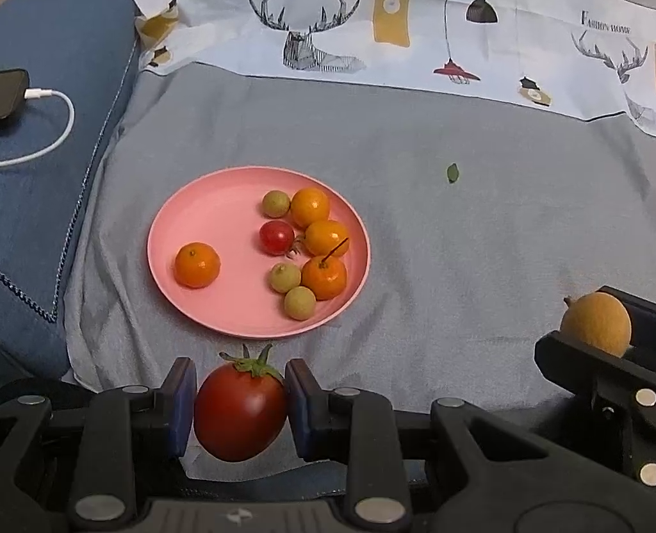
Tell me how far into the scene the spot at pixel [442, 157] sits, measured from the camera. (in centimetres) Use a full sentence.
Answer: From the lens, the spot at pixel [442, 157] is about 56.8 cm away.
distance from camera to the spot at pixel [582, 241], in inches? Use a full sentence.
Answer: From where the picture was taken, the spot at pixel [582, 241] is about 20.0 in away.
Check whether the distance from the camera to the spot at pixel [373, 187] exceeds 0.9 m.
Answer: no
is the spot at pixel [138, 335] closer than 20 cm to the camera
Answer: no
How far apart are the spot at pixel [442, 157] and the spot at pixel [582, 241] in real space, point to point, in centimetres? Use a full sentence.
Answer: The real-world distance between the spot at pixel [442, 157] and the spot at pixel [582, 241] is approximately 20.1 cm.
